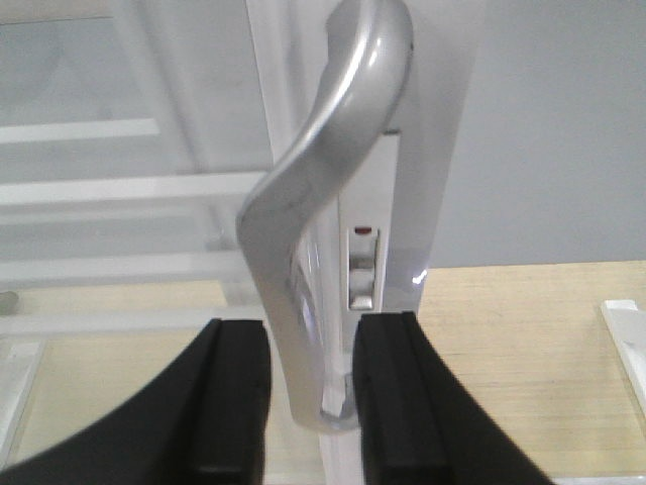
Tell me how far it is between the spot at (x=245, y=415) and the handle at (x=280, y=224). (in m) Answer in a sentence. The Euclidean distance from the spot at (x=245, y=415) to the handle at (x=280, y=224) measures 0.090 m.
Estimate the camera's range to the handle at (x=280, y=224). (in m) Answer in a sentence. The distance between the lens and the handle at (x=280, y=224) is 0.170 m.
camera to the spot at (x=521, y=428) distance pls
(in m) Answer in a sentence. The spot at (x=521, y=428) is at a depth of 1.035 m.
